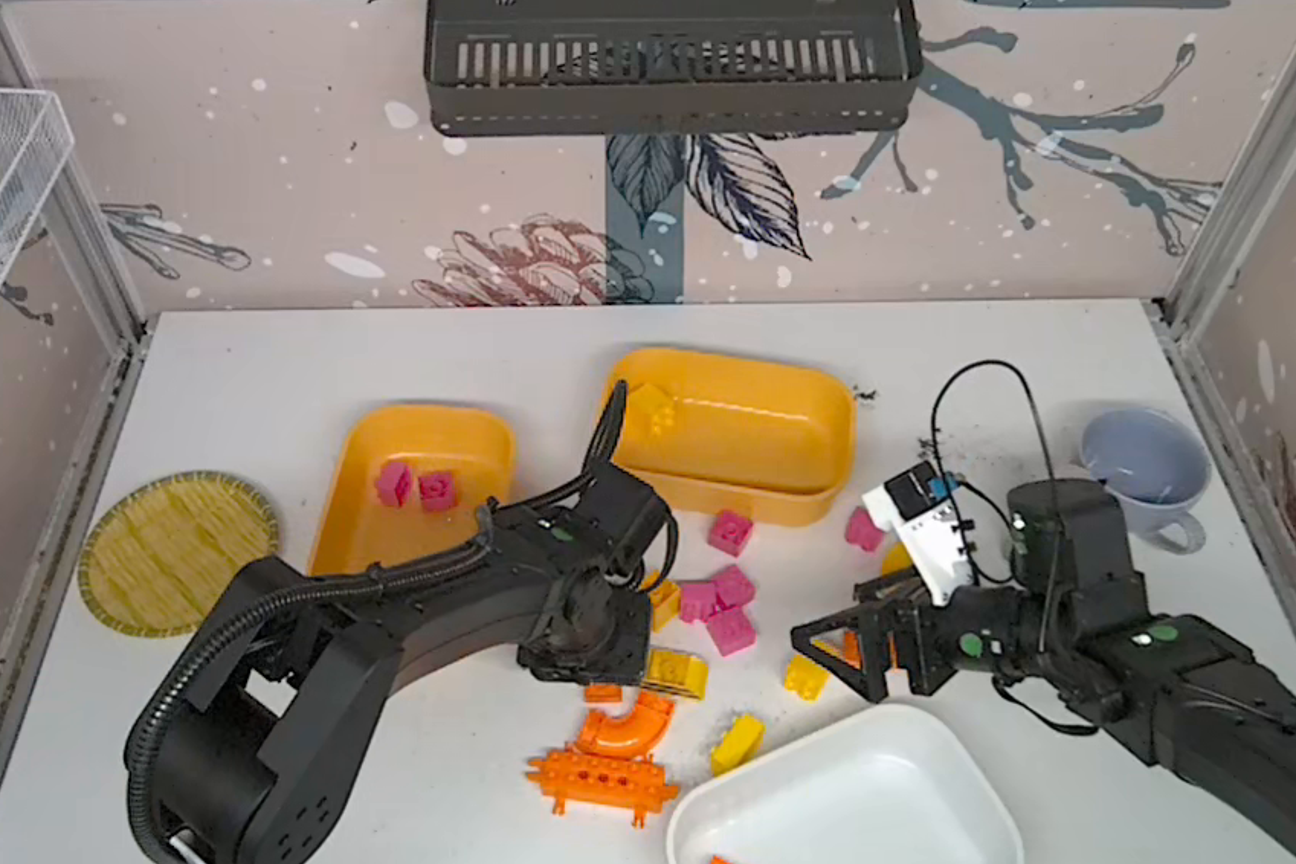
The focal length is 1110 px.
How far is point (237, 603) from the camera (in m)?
0.536
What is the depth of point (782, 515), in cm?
105.8
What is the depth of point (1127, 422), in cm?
105.3
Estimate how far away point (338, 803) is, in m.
0.541
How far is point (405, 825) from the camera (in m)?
0.880
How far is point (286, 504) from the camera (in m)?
1.088
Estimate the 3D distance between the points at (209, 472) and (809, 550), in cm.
58.7
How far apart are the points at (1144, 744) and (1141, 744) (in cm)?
0.4
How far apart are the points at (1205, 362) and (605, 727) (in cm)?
83.6
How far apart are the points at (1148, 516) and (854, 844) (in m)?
0.404
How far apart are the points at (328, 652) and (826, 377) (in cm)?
72.5
